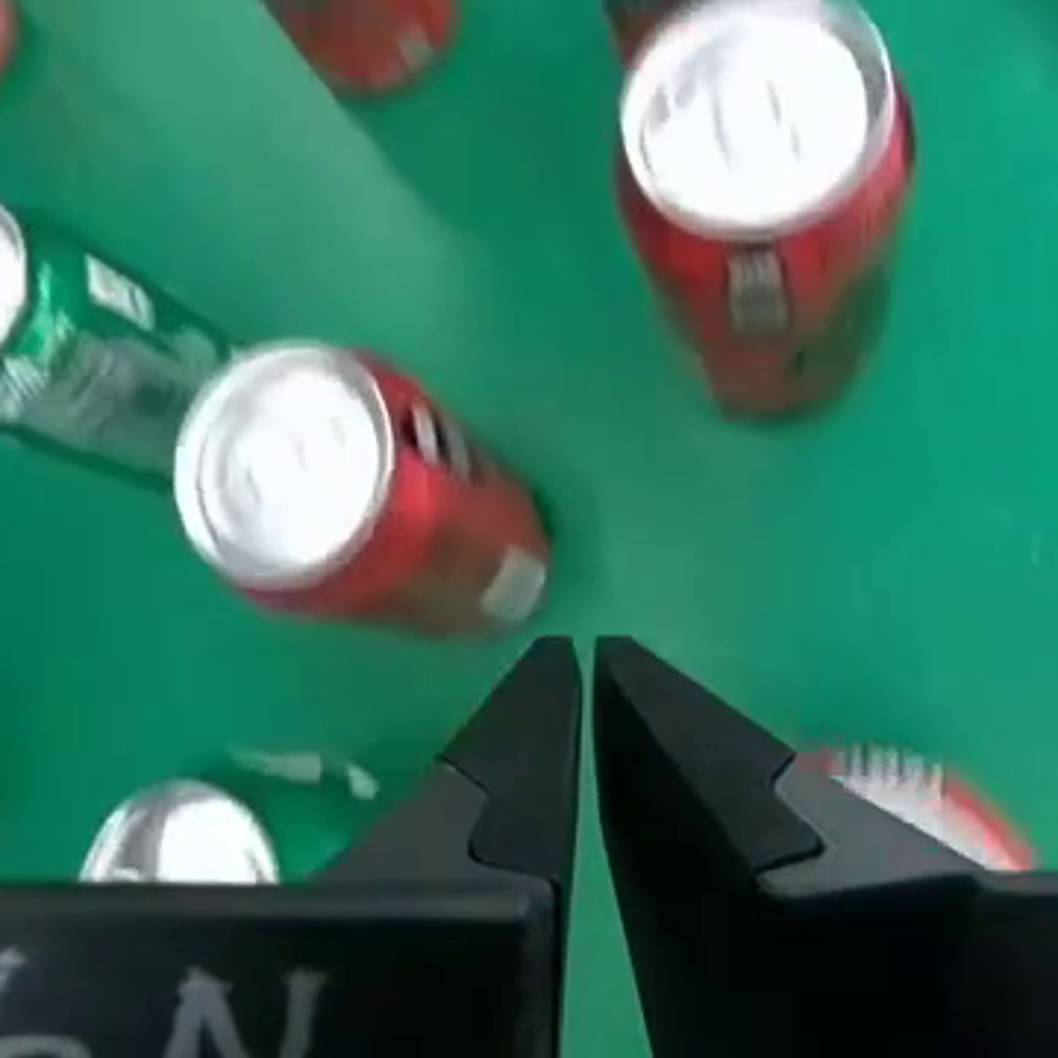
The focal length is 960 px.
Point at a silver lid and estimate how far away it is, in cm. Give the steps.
Location: (759, 119)
Edge pixels: (621, 119), (894, 119)
Size in pixels = 894 - 621 = 273 px
True size ≈ 5.5 cm
Depth = focal length · true size / size in pixels = 960 · 5.5 / 273 = 19.3 cm
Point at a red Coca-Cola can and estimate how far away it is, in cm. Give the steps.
Location: (360, 518)
Edge pixels: (343, 618), (388, 369)
Size in pixels = √((388 - 343)² + (618 - 369)²) = 253 px
True size ≈ 5.7 cm
Depth = focal length · true size / size in pixels = 960 · 5.7 / 253 = 21.6 cm
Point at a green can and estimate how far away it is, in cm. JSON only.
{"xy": [16, 327], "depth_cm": 24.5}
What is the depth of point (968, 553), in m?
0.280
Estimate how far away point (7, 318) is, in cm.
24.5
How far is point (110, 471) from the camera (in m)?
0.311
